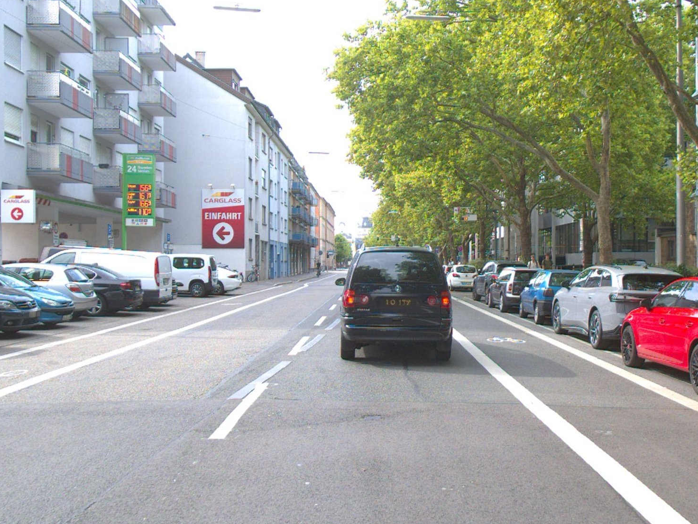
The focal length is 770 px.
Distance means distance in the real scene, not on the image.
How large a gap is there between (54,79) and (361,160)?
814 inches

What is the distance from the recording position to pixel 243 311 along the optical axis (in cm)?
2425

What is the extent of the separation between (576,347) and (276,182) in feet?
196

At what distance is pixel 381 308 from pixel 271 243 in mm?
58695

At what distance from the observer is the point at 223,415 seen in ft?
24.6

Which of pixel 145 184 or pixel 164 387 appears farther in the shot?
pixel 145 184

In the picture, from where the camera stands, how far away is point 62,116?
35.0 meters

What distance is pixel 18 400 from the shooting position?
8818 mm

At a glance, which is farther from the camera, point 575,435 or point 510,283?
point 510,283

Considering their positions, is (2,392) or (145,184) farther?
(145,184)

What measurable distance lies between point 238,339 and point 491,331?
5754mm

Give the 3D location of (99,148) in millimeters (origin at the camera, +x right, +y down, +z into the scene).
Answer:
(-12949, -5624, 40665)

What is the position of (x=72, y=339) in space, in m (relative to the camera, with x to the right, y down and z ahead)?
(-5.74, 1.53, 16.27)

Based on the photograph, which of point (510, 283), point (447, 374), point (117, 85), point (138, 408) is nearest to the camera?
point (138, 408)

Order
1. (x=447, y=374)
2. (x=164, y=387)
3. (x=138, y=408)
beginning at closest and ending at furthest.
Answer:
(x=138, y=408) < (x=164, y=387) < (x=447, y=374)

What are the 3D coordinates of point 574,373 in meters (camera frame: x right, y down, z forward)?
(3.24, 1.52, 10.83)

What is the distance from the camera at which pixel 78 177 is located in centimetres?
3361

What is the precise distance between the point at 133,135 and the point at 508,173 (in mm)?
22678

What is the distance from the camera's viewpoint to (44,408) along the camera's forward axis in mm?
8210

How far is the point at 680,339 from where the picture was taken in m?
9.97

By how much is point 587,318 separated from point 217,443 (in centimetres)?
1014

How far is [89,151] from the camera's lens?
39.2m

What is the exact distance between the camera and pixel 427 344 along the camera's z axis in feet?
38.6
